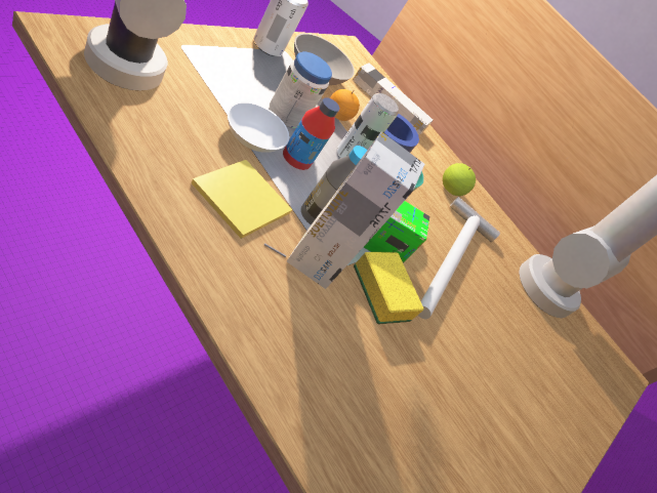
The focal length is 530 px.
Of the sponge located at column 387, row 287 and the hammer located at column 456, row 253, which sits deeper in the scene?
the hammer
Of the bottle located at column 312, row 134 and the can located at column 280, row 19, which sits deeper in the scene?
the can
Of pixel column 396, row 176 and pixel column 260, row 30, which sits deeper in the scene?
pixel column 260, row 30
